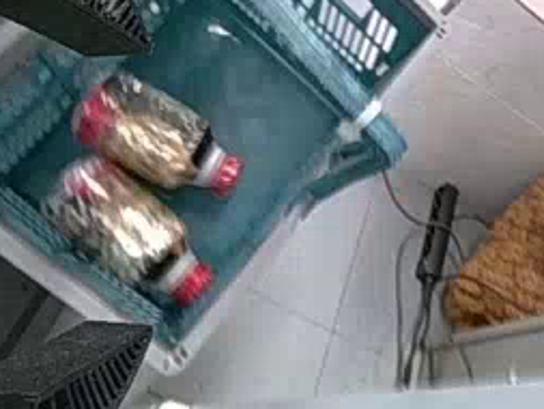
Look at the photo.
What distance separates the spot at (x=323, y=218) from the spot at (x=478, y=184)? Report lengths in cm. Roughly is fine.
About 41 centimeters.
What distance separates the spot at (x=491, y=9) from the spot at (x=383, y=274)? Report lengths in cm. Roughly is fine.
About 60 centimeters.
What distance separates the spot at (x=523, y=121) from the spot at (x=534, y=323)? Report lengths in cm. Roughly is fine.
About 41 centimeters.
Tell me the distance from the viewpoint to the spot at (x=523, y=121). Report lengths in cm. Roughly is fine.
Somewhere near 92 centimeters.
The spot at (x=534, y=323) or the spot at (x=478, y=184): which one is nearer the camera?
The spot at (x=534, y=323), I think.
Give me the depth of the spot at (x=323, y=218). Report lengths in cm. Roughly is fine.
It's about 106 centimeters away.
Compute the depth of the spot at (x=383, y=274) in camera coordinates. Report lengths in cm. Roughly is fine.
The depth is 107 centimeters.
